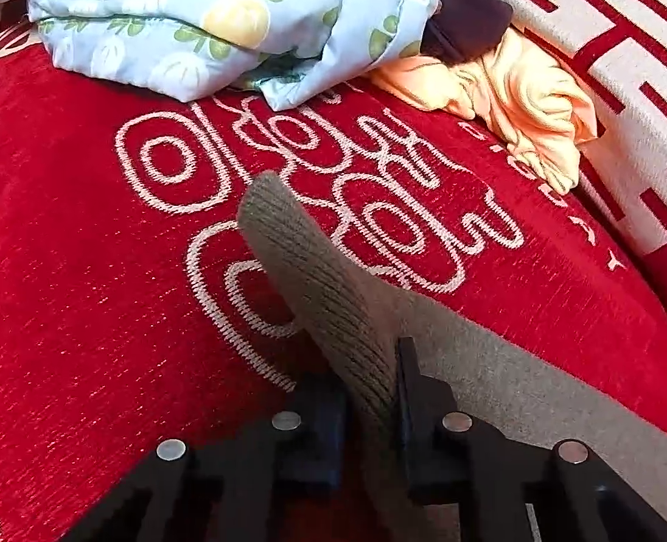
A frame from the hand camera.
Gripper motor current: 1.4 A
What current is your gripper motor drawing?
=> 1.4 A
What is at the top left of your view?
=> It's a bundle of light blue fabric with a printed pattern of leaves and round shapes.
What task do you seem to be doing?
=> I seem to be picking up or sorting pieces of clothing and fabric.
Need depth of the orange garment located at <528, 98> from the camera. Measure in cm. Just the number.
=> 26.5
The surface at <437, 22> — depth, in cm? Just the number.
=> 24.4
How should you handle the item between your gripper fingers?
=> Grip it firmly and lift slowly, without stretching the knit.
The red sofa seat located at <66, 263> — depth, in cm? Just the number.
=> 12.1
